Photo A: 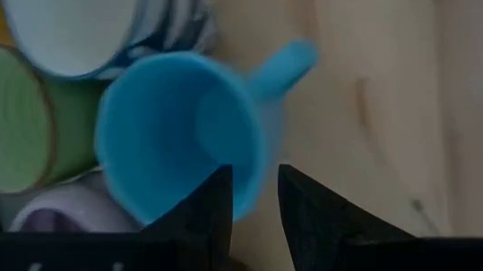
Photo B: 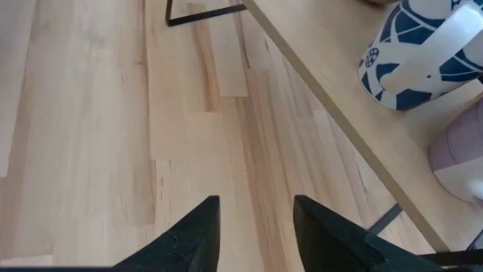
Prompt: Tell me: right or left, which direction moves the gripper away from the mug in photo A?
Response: right

